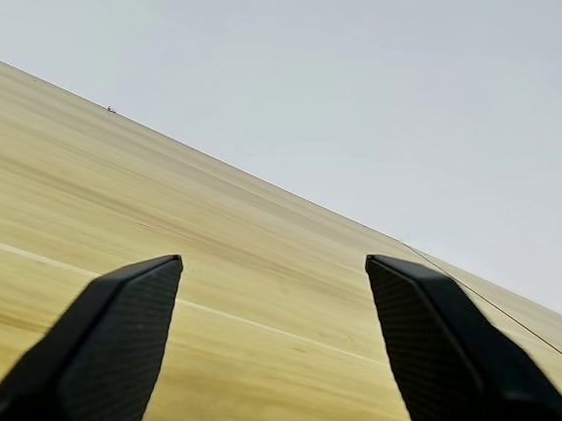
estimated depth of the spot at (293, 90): 24.7 inches
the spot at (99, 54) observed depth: 22.6 inches
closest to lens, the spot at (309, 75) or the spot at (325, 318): the spot at (325, 318)
